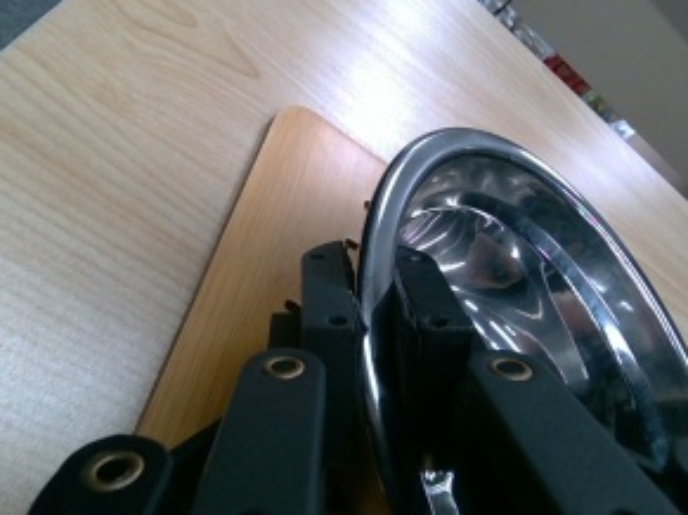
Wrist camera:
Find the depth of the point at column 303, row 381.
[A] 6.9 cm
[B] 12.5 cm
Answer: A
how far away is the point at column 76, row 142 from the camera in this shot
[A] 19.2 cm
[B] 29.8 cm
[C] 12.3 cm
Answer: C
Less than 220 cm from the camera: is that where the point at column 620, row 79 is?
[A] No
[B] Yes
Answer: B
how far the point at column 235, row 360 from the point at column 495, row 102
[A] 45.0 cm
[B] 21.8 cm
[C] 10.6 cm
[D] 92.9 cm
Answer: B
